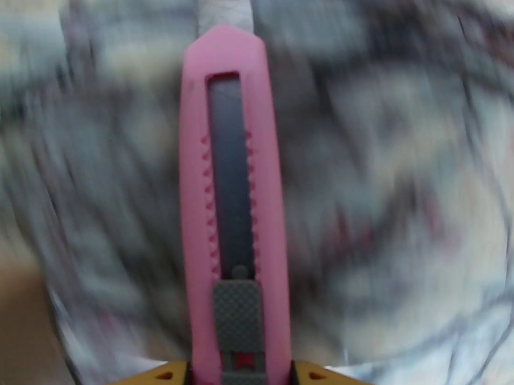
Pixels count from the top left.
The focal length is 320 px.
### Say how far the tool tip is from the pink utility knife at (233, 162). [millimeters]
58mm

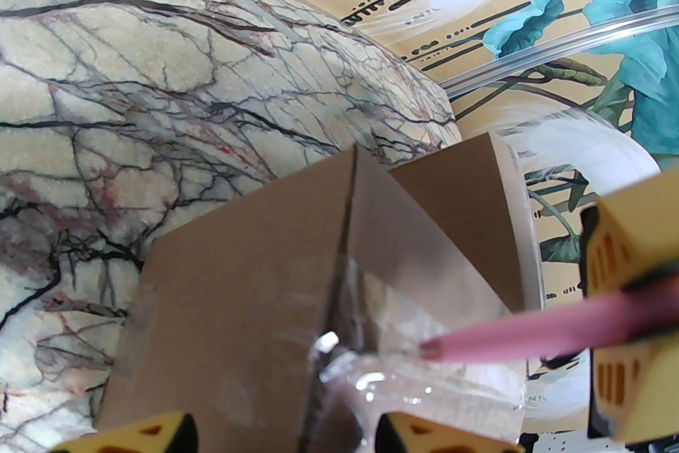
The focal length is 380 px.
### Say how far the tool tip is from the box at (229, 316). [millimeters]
46mm

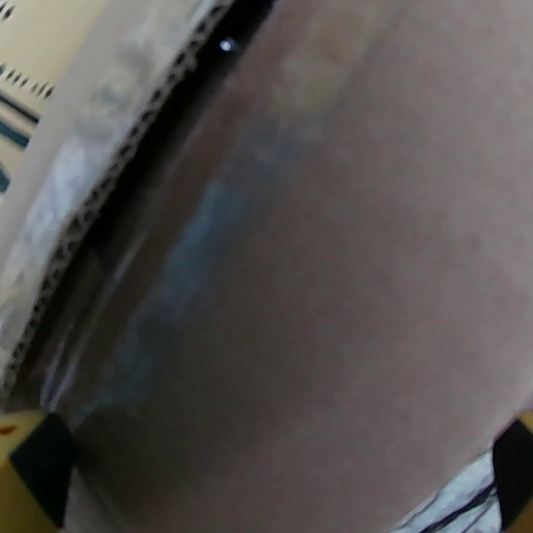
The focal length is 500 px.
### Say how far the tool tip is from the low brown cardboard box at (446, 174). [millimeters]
62mm

